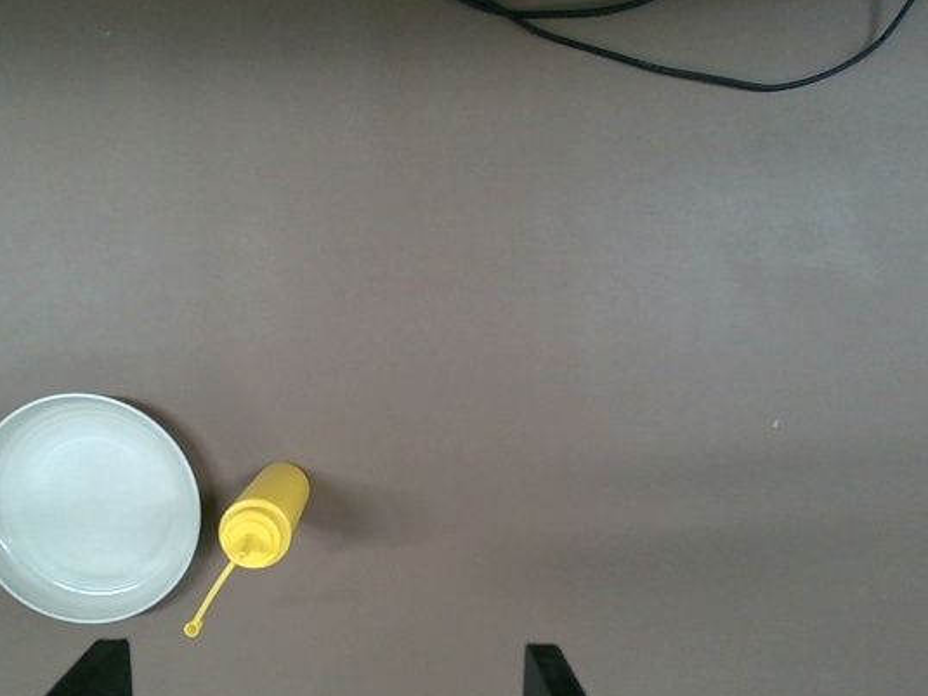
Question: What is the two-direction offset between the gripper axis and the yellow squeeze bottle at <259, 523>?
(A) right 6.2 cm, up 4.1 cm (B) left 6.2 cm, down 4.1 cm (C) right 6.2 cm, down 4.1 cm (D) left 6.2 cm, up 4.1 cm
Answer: (B) left 6.2 cm, down 4.1 cm

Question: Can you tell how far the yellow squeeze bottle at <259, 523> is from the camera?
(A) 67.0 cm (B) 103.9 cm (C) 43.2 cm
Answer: (C) 43.2 cm

